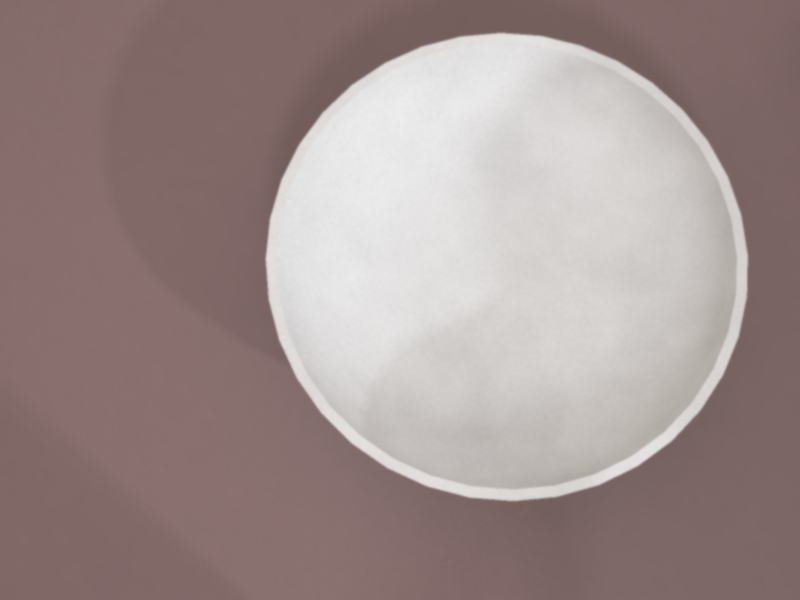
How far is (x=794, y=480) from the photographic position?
374 mm

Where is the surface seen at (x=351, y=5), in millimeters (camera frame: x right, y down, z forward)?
(-16, -97, 408)

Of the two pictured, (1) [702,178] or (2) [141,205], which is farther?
(2) [141,205]

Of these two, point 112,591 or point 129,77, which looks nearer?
point 112,591

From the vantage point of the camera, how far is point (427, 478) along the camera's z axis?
1.115 ft

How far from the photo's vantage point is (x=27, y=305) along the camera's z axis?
1.266 feet

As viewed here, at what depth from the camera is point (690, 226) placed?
37.2cm

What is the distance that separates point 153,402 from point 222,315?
3.4 centimetres

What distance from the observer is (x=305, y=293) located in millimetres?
366

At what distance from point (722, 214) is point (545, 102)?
0.065 meters

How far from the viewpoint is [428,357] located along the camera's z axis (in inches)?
14.89

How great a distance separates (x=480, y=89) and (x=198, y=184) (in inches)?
3.72

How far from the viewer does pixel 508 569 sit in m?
0.368

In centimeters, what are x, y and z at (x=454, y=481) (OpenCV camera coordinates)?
(1.5, 5.0, 34.0)

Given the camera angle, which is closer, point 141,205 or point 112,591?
point 112,591

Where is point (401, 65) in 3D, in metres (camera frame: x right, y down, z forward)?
(0.000, -0.070, 0.366)

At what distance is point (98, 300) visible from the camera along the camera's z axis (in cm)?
38.6

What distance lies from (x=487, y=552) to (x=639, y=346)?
7.7cm

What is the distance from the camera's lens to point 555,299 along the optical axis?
0.382 meters

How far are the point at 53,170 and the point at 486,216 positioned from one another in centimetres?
13.9

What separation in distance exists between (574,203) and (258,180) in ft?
0.330
